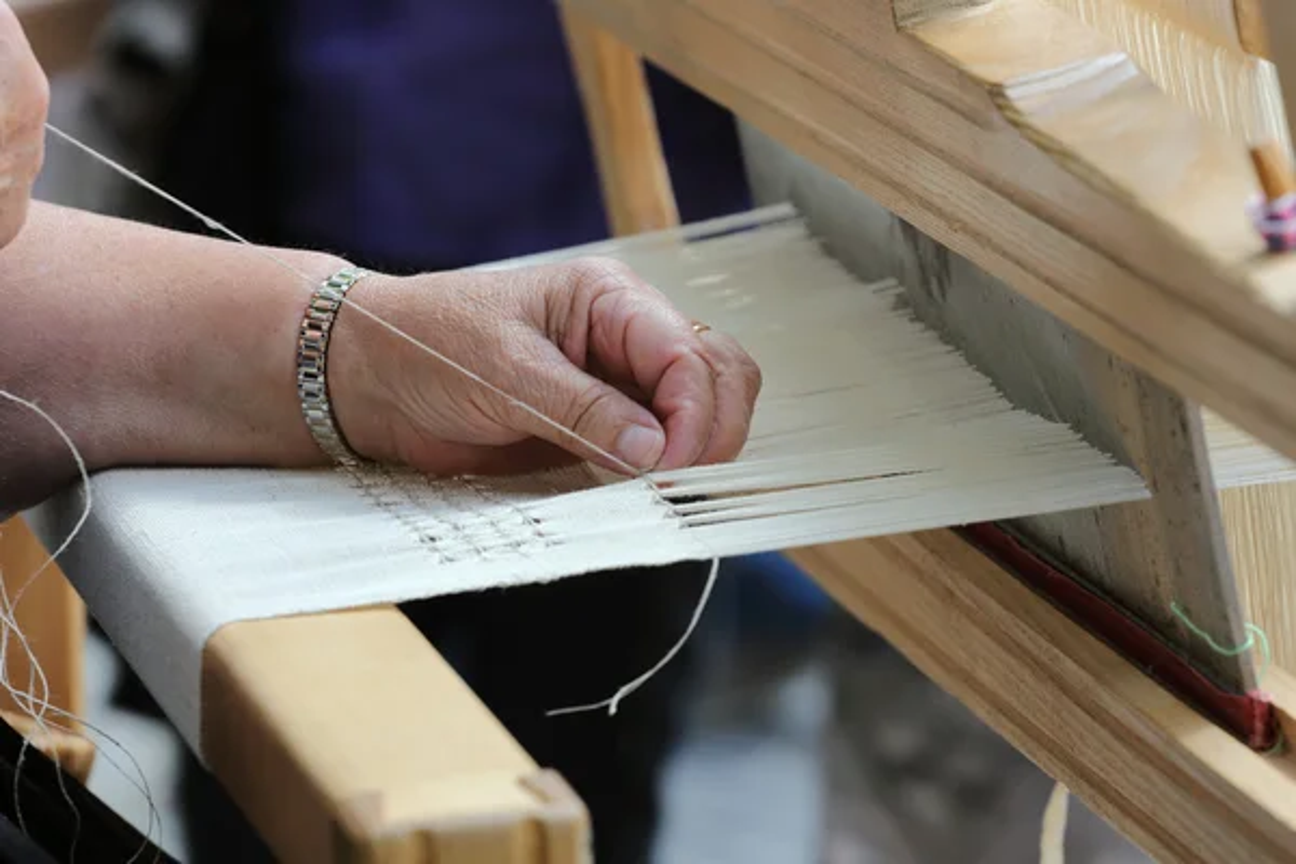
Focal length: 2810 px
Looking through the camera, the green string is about 74 centimeters away.
